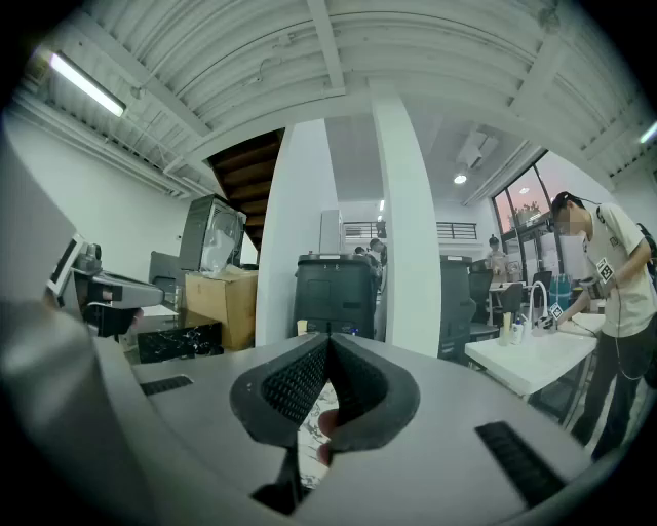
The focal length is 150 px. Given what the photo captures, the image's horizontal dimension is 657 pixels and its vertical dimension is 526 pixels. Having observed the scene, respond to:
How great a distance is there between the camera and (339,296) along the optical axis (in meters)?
0.973

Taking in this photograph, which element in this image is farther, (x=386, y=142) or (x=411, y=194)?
(x=386, y=142)

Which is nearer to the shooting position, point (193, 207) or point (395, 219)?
point (395, 219)

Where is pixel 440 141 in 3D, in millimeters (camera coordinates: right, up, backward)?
(3212, 3335, -3294)

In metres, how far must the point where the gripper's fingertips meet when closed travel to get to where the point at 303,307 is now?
0.963

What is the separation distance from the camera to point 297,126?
130.6 cm

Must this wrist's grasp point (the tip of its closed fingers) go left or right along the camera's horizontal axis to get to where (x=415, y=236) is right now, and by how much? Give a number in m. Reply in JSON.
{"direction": "right", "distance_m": 0.384}

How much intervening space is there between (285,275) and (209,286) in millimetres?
571

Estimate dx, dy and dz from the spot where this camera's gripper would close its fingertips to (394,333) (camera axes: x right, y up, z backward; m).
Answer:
(0.279, -0.267, -0.478)

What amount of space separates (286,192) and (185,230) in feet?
4.498

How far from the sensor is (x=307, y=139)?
63.42 inches

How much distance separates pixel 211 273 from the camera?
0.991 m

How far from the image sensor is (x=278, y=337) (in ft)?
3.582

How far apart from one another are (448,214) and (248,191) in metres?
7.229

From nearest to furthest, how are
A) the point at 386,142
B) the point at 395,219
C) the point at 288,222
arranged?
the point at 395,219
the point at 386,142
the point at 288,222

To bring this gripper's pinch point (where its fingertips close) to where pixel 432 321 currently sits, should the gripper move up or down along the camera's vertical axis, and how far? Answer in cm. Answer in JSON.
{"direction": "down", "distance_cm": 21.7}

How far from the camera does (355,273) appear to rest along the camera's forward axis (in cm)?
99.0

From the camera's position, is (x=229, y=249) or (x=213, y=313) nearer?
(x=213, y=313)

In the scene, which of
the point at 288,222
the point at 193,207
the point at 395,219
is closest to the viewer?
the point at 395,219

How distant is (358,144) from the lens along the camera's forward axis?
3892mm

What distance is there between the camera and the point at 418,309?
1.901 feet

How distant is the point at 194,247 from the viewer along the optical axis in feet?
4.360

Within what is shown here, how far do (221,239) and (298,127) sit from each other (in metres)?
1.452

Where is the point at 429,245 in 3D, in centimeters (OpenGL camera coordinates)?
(43.7, 5.2, -61.1)

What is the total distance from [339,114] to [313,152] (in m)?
0.781

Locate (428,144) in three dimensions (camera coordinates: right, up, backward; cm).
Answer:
(294.6, 334.8, -356.7)

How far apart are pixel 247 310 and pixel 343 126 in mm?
4622
